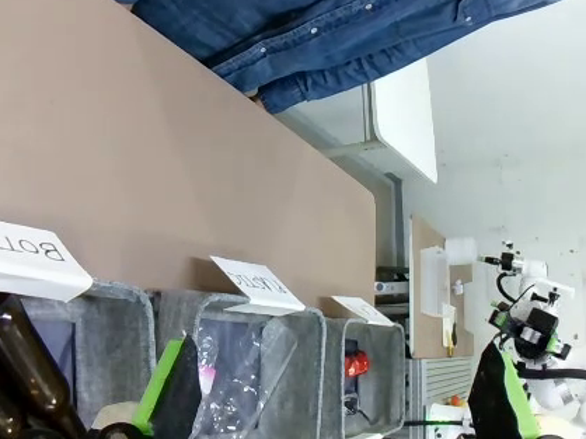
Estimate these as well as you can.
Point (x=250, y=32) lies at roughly 73 centimeters from the camera.
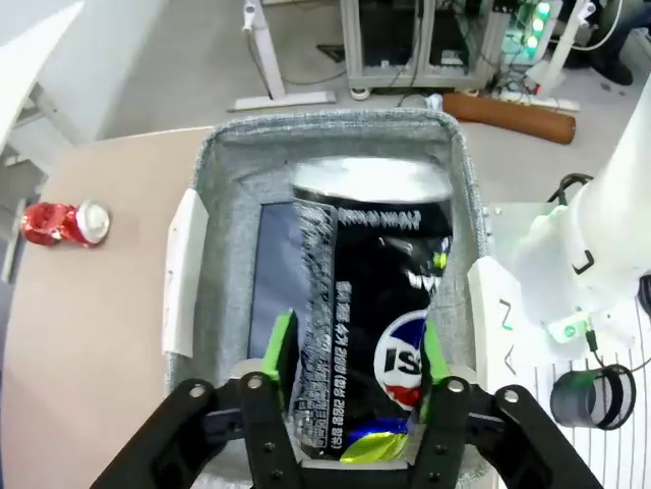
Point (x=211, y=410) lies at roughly 10 centimeters from the camera.
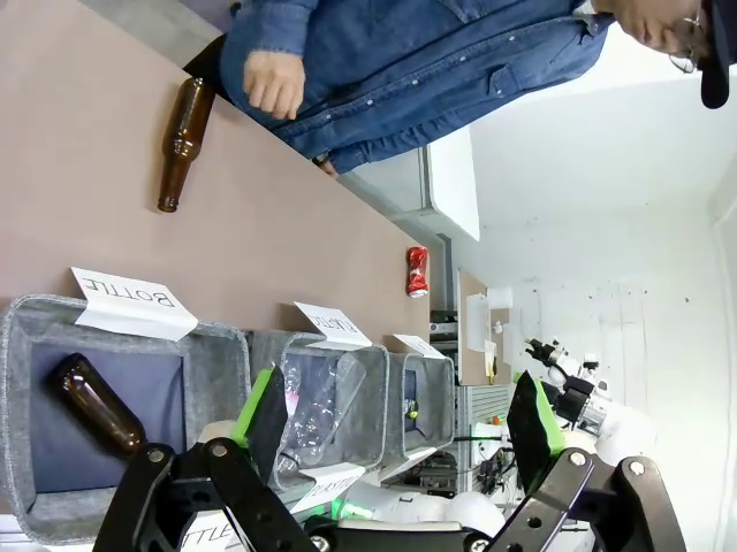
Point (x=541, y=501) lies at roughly 8 centimeters from the camera.
